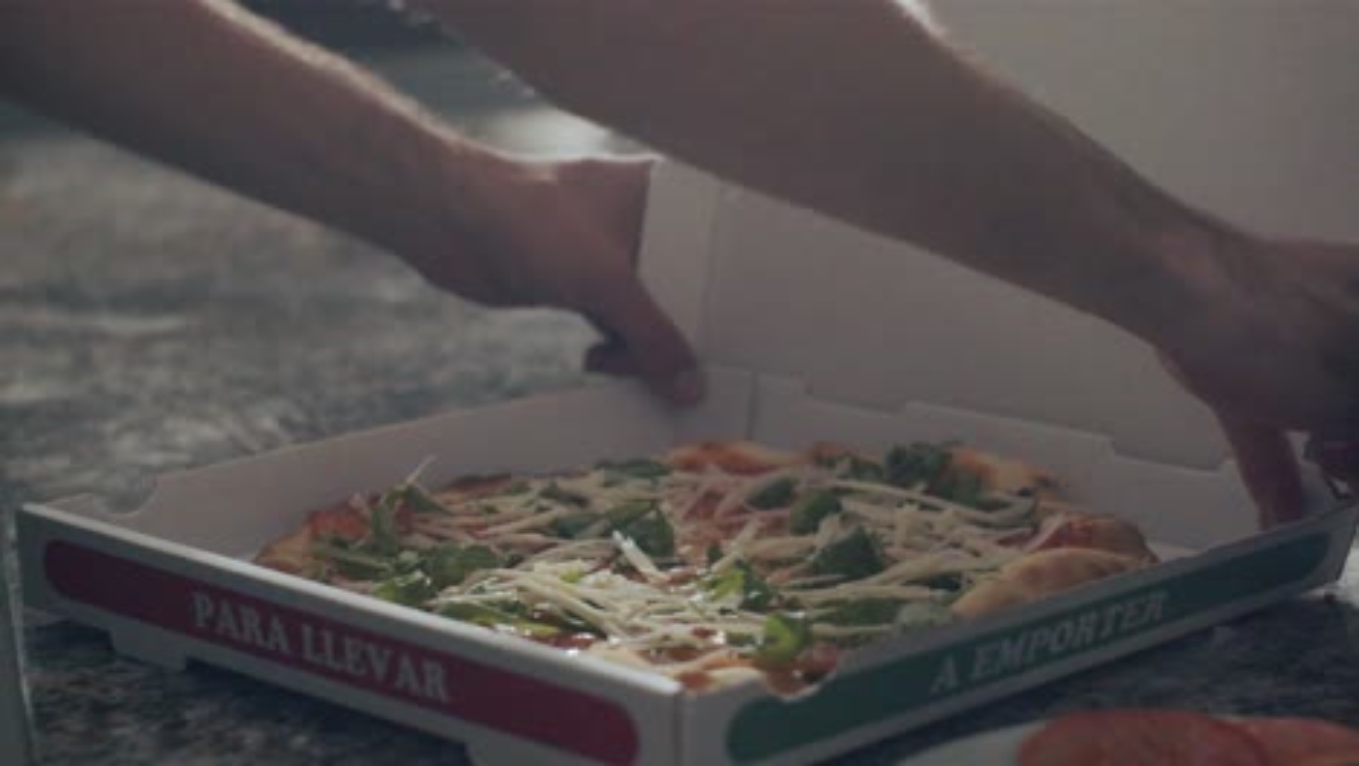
How long does the pizza @ 718,555 measure from end to end in m? 0.290
the depth at the pizza @ 718,555 in m? 1.112
